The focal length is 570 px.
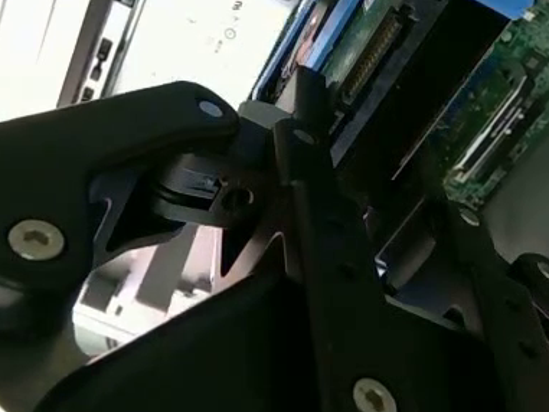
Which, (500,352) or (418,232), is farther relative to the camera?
(418,232)

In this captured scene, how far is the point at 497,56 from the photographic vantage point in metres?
0.448

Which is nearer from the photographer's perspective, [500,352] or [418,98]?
[500,352]

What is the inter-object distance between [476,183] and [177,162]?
1.530 feet

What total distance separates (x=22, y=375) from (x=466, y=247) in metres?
0.078

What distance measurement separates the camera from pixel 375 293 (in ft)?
0.267

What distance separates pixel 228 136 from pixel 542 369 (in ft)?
0.215

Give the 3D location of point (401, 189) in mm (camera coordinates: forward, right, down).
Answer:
(135, 30, -4)

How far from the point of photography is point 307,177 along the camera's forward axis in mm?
98

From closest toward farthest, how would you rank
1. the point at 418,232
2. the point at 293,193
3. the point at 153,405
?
the point at 153,405, the point at 293,193, the point at 418,232

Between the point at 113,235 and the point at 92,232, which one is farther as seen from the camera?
the point at 113,235

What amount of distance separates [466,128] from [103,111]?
0.390m

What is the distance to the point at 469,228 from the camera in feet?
0.383

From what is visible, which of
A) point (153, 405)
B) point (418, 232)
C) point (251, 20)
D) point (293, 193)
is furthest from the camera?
point (251, 20)

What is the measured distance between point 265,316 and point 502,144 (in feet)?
1.533

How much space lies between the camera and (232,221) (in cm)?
11.3

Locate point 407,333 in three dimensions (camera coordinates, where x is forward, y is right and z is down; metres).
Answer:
(0.086, 0.020, 0.019)

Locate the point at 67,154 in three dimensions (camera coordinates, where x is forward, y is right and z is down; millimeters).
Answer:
(85, -30, -8)

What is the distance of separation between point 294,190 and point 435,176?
53mm

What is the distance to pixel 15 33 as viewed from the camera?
50.3 centimetres

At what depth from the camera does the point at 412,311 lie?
0.300 feet

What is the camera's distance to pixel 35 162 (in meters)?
0.081

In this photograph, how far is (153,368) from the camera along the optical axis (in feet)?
0.217
